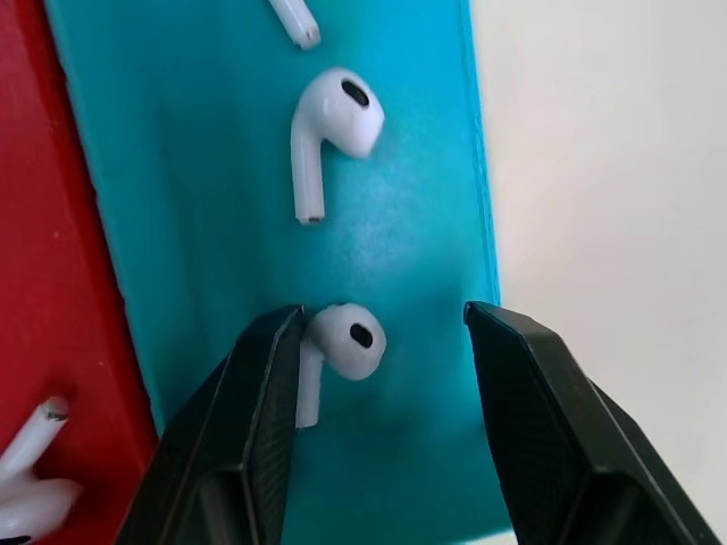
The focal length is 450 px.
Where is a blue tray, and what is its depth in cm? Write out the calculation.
Position in the image: (183, 148)
Edge pixels: (120, 284), (492, 245)
Span in pixels = sqrt((492 - 120)**2 + (284 - 245)**2) = 374 px
Physical span ~ 8.3 cm
Depth = focal length * physical span / span in pixels = 450 * 8.3 / 374 = 10.0 cm
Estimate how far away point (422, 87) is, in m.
0.102
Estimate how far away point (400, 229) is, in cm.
10.4
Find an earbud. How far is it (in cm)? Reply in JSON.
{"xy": [339, 110], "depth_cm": 8.8}
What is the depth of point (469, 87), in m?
0.105
